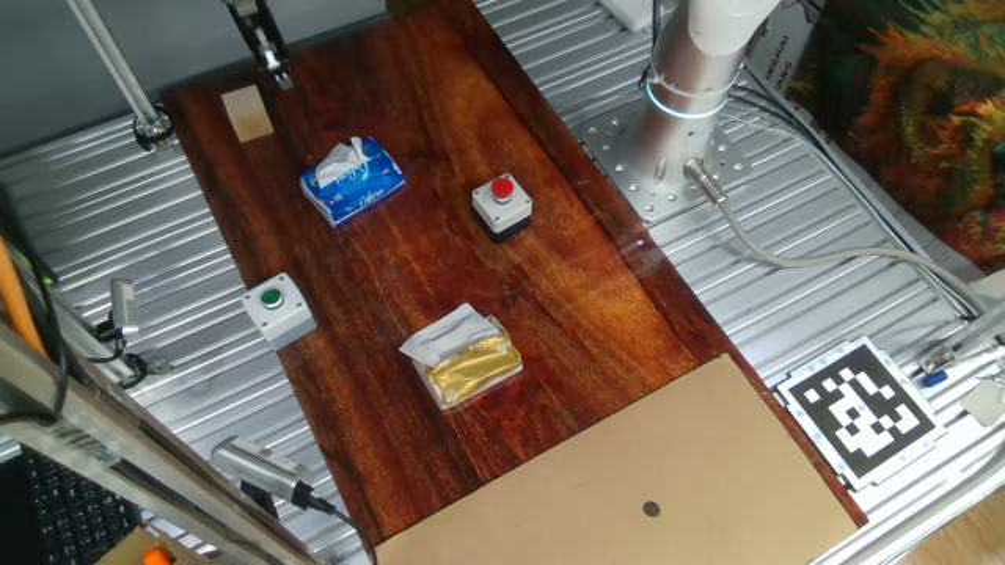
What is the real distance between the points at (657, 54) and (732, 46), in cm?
11.5
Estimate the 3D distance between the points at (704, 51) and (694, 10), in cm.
7.5
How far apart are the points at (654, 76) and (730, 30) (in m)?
0.152
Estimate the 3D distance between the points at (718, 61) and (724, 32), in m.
0.057
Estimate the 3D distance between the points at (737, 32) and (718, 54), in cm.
4.1
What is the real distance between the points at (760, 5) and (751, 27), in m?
0.038
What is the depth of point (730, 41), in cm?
95.3
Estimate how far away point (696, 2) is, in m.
0.895
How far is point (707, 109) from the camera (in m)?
1.074
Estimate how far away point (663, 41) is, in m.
1.016
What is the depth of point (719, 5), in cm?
89.2
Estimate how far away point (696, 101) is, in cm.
105.1
